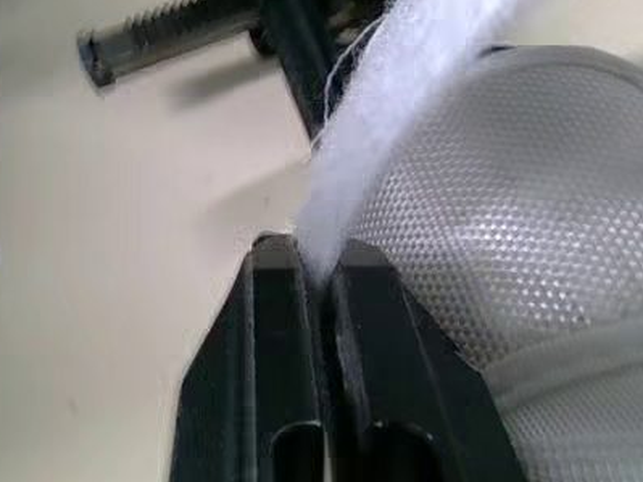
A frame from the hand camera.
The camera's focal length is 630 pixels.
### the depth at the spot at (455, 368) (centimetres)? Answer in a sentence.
The spot at (455, 368) sits 7.1 cm from the camera.

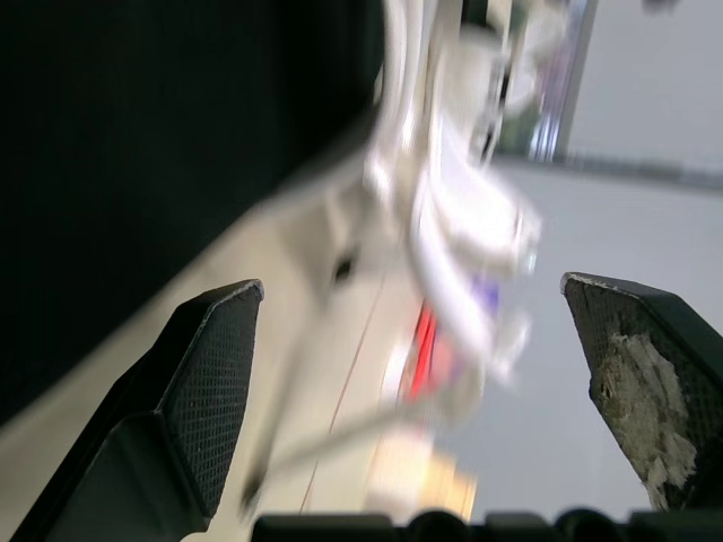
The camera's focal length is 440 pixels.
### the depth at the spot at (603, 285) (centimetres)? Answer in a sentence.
The spot at (603, 285) sits 8.6 cm from the camera.

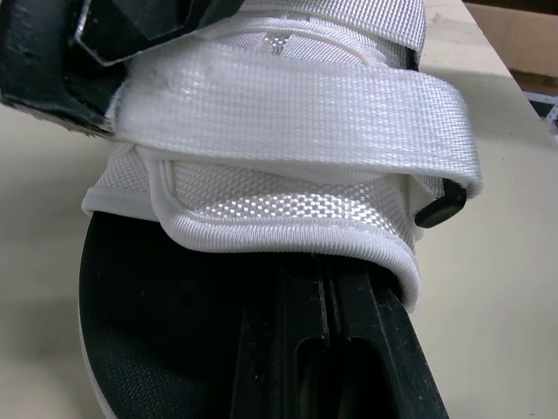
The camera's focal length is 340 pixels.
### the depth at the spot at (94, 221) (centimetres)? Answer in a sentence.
The spot at (94, 221) sits 10.1 cm from the camera.

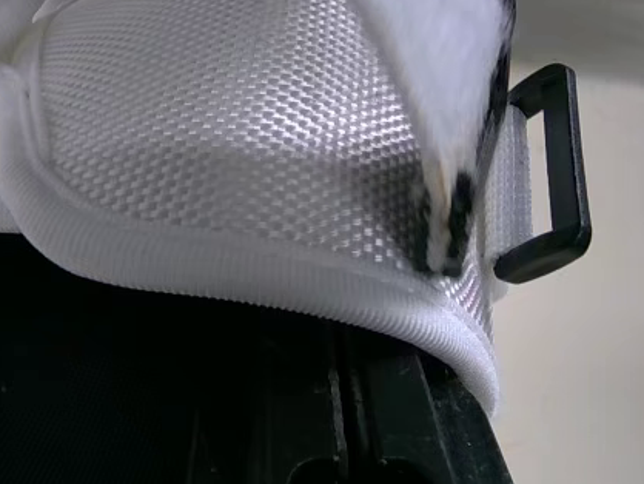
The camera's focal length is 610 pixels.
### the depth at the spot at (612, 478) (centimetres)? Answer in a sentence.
The spot at (612, 478) sits 11.1 cm from the camera.

